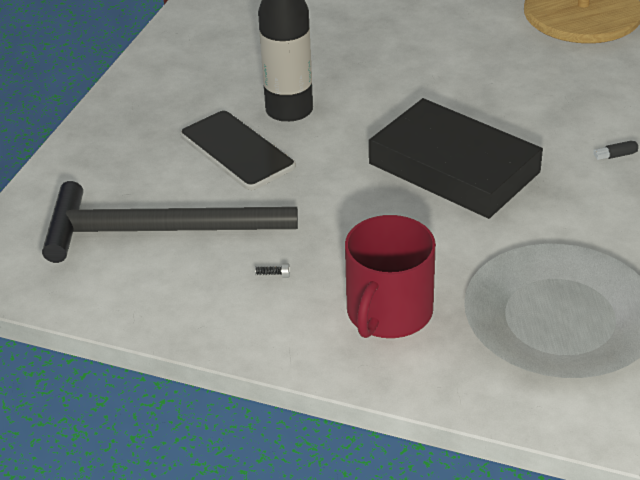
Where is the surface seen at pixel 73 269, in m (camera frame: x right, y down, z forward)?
(-0.265, 0.032, 1.337)

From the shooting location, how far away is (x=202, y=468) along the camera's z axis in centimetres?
224.7

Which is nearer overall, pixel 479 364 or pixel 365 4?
pixel 479 364

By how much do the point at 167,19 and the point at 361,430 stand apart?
3.023 feet

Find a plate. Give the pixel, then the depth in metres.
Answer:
[557,310], 1.258 metres

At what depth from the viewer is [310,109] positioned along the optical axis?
153.9cm

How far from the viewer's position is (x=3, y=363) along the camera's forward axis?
2.463 meters

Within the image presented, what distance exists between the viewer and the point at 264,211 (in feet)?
4.462

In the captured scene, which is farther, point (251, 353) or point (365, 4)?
point (365, 4)

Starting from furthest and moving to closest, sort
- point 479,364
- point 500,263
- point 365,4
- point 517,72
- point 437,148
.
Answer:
point 365,4
point 517,72
point 437,148
point 500,263
point 479,364

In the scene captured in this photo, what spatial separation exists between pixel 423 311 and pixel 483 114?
0.382m

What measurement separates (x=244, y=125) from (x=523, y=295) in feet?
1.412

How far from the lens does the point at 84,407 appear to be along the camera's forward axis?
7.768ft

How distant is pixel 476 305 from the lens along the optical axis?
1253mm

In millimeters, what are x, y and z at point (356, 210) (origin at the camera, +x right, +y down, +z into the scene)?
(41, -33, 1396)

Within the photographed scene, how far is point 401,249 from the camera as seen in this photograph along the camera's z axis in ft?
4.186

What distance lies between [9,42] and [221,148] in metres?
2.081

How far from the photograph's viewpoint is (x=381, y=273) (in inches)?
46.72

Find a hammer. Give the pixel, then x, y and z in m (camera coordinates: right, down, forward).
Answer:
(151, 220), at (-0.185, -0.021, 1.363)
